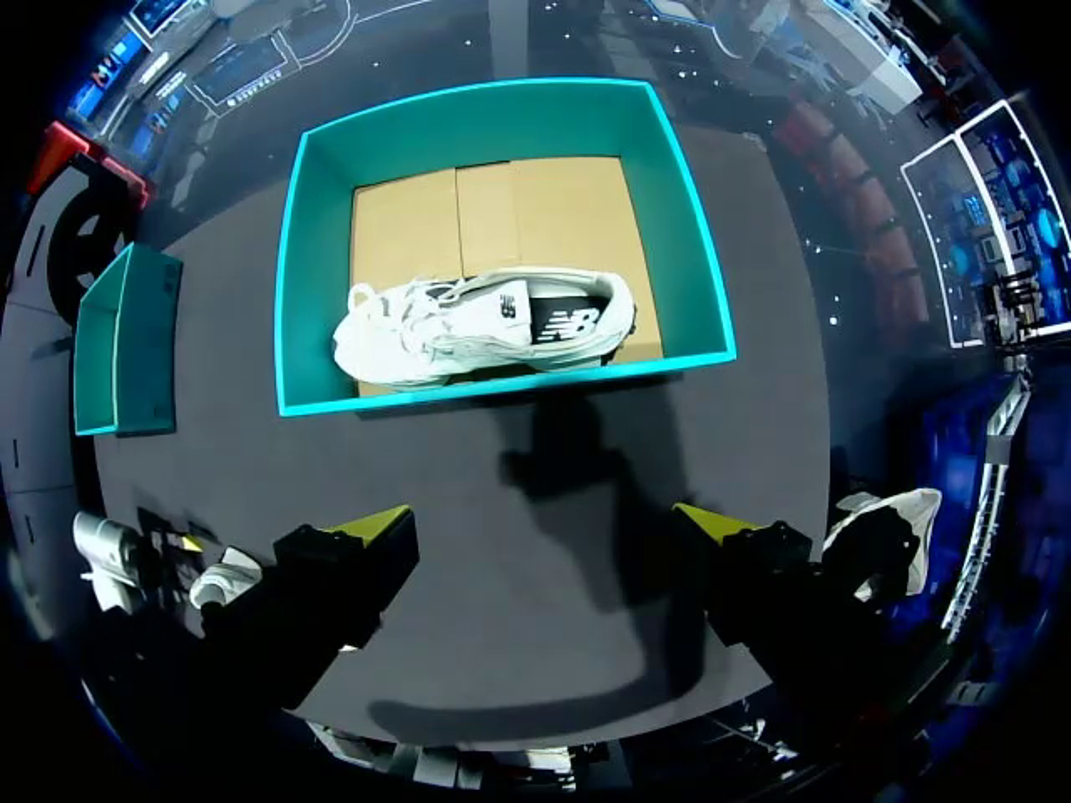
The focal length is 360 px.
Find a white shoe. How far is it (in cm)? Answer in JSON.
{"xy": [484, 328], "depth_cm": 27.4}
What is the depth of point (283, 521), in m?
0.36
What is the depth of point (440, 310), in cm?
28.4
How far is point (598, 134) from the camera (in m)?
0.34
